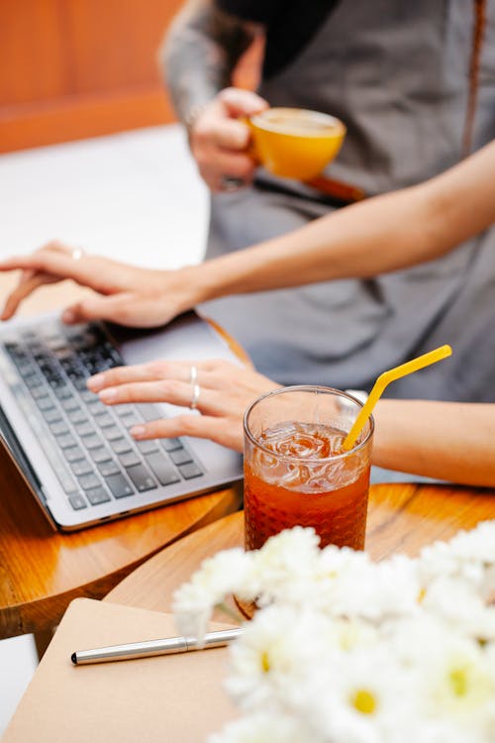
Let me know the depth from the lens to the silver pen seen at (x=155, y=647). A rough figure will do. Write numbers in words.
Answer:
Eight hundred five millimetres
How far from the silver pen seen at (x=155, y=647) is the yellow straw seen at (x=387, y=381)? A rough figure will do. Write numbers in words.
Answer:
Two hundred seventeen millimetres
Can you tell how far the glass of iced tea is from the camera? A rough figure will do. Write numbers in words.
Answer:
Seven hundred ninety-nine millimetres
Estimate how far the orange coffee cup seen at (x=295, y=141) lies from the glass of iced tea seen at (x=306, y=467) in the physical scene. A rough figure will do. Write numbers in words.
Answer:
Four hundred eighty-two millimetres
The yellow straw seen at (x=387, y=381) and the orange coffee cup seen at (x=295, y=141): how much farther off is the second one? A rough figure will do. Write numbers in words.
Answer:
Three hundred ninety millimetres
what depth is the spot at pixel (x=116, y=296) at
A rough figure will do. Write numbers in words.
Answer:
One thousand one hundred thirty millimetres
